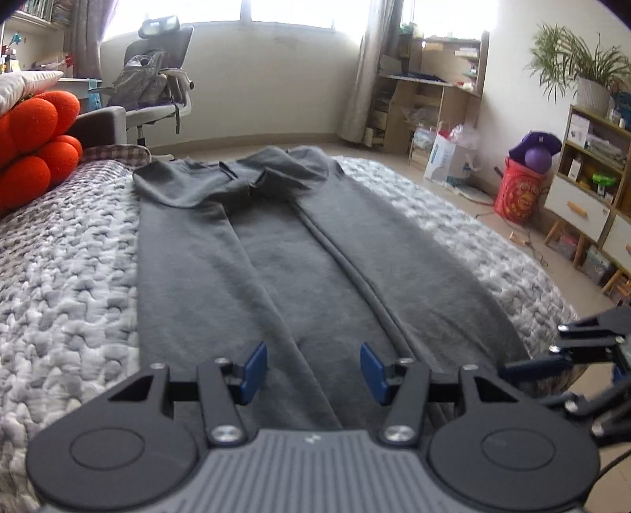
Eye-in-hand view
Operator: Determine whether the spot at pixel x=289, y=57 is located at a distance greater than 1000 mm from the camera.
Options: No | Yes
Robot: Yes
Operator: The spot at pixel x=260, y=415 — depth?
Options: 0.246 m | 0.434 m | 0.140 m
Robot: 0.140 m
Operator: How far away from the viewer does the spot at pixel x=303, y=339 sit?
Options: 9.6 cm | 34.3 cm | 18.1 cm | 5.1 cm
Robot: 18.1 cm
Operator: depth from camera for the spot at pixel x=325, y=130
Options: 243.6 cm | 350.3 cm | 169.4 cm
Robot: 243.6 cm
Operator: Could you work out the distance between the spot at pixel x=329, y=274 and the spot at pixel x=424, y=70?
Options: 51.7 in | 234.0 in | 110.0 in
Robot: 110.0 in
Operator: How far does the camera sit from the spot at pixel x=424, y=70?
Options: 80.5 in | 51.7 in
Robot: 80.5 in
